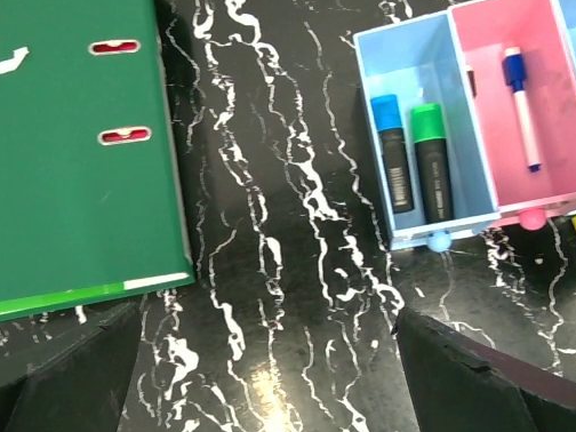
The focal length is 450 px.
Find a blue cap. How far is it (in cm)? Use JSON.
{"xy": [385, 109], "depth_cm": 39.1}
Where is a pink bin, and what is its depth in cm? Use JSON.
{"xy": [516, 18], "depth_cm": 36.4}
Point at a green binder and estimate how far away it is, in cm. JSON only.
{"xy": [42, 183], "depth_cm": 34.6}
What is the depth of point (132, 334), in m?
0.14
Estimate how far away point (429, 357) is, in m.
0.12
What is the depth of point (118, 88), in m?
0.36
